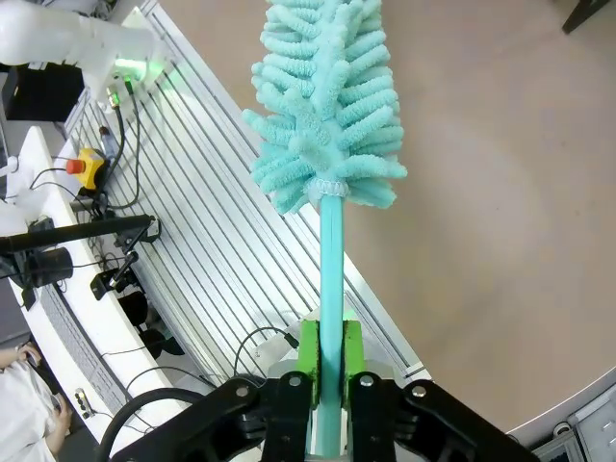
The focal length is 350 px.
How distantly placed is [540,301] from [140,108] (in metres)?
0.825

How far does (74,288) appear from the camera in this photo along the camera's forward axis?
722 mm

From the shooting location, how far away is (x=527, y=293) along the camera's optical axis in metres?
0.347

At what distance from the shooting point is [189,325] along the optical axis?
28.59 inches

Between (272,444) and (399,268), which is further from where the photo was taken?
(399,268)

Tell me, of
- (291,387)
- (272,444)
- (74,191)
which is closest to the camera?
(272,444)

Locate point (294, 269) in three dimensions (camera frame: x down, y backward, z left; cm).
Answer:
(5.5, -60.7, 2.3)

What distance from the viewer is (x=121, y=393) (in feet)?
2.346

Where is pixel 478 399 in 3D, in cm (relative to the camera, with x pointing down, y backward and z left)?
(21.3, -38.5, -22.6)

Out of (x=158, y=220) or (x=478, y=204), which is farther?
(x=158, y=220)

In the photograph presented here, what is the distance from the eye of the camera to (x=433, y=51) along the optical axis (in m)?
0.343

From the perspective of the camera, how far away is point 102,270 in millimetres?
696

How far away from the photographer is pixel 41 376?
42.41 inches

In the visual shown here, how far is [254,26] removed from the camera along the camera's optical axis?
0.415 meters

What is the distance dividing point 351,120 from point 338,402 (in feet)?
0.361

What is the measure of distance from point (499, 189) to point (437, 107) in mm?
115

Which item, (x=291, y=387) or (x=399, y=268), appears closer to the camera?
(x=291, y=387)

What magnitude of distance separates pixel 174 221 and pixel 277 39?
0.617m

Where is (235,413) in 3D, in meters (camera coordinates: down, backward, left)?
(0.051, -0.091, 0.021)

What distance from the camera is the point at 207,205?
2.157 ft

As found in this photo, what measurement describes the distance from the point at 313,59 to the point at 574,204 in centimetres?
35.2

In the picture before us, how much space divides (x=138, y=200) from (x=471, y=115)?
0.689 metres

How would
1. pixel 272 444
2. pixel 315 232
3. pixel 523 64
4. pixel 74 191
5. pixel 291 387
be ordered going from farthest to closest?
1. pixel 74 191
2. pixel 315 232
3. pixel 523 64
4. pixel 291 387
5. pixel 272 444
